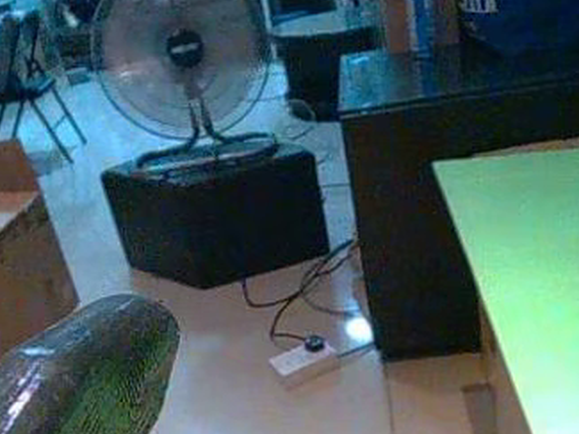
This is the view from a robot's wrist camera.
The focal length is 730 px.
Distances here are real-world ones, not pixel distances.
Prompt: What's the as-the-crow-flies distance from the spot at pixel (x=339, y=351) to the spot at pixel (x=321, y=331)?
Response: ~0.09 meters

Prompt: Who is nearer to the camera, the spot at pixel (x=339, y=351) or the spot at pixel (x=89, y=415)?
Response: the spot at pixel (x=89, y=415)

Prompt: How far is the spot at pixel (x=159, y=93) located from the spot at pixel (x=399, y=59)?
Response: ~0.58 meters

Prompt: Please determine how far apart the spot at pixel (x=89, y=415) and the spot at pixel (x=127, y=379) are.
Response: ~0.01 meters

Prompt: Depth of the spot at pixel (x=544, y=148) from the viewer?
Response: ~1.12 meters

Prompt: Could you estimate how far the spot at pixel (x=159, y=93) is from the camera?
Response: ~1.68 meters

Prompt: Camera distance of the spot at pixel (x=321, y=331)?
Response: ~1.46 meters

